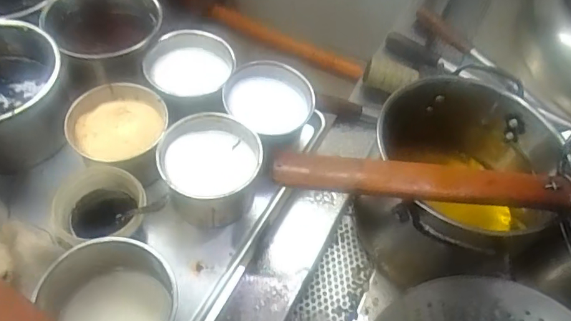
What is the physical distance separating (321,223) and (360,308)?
0.419 feet

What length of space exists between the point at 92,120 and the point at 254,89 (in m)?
0.22

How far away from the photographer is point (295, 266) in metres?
0.65

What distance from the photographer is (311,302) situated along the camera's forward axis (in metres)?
0.66

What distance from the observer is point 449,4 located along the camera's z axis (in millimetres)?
998

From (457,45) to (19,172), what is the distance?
807mm

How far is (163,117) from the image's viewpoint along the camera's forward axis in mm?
638

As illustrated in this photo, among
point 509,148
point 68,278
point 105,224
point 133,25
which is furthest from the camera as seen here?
point 133,25

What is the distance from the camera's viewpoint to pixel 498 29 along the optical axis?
101.0 centimetres

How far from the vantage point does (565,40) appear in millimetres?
948

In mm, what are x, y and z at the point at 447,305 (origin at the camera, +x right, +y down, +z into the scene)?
(196, 177, 587)

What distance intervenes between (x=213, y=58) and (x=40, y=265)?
0.38 metres

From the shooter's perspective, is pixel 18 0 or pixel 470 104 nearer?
pixel 470 104

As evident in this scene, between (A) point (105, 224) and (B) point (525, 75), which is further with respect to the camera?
(B) point (525, 75)

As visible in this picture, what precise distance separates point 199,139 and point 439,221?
1.016 ft

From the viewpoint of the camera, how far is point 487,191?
52.6 cm

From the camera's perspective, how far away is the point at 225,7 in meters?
2.18

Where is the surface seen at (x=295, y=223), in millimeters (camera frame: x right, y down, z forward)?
(14, 90, 691)

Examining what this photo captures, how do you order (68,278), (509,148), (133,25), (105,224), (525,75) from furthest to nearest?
1. (525,75)
2. (133,25)
3. (509,148)
4. (105,224)
5. (68,278)

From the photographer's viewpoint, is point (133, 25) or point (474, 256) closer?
point (474, 256)

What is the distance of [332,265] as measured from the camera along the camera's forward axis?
0.69 m

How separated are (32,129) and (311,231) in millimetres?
398

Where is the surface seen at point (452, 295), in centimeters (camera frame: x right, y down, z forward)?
(20.2, 16.3, 58.4)
